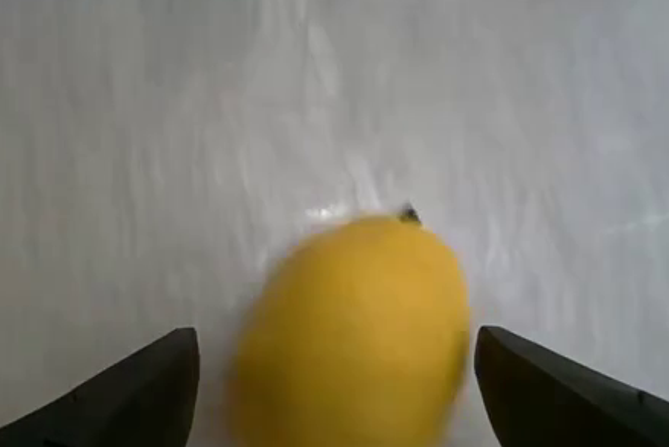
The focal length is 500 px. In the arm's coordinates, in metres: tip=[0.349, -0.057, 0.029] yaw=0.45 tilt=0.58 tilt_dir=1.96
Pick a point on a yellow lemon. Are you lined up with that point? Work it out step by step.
Yellow lemon: pixel (351, 356)
Where the gripper would land: (335, 349)
Error right in the picture ≈ 0.003 m
Error up in the picture ≈ -0.001 m
Picture right, in the arm's axes = (cos(yaw), sin(yaw)) = (cos(0.45), sin(0.45)) = (0.900, 0.435)
Picture up, in the arm's axes = (-sin(yaw), cos(yaw)) = (-0.435, 0.900)
Move = error right * picture right + error up * picture up = 0.003 * (0.900, 0.435) + (-0.001) * (-0.435, 0.900) = (0.003, 0.000) m
Target = tip + move = (0.349, -0.057) + (0.003, 0.000) = (0.352, -0.057) m
Length of the move = sqrt(0.003^2 + 0.000^2) = 0.003 m
Lined up (within 0.02 m)? 0.003 < 0.02, so yes
